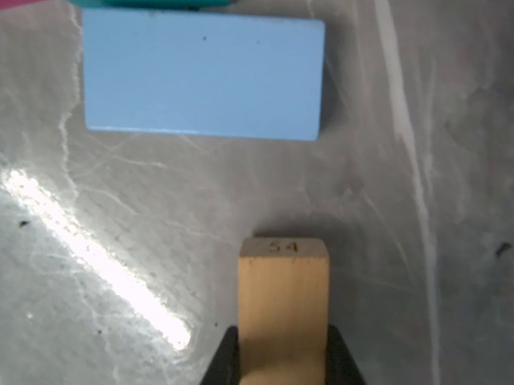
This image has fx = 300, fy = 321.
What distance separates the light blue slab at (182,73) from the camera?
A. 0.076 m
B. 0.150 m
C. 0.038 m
A
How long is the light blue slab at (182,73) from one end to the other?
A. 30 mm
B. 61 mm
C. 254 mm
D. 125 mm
B
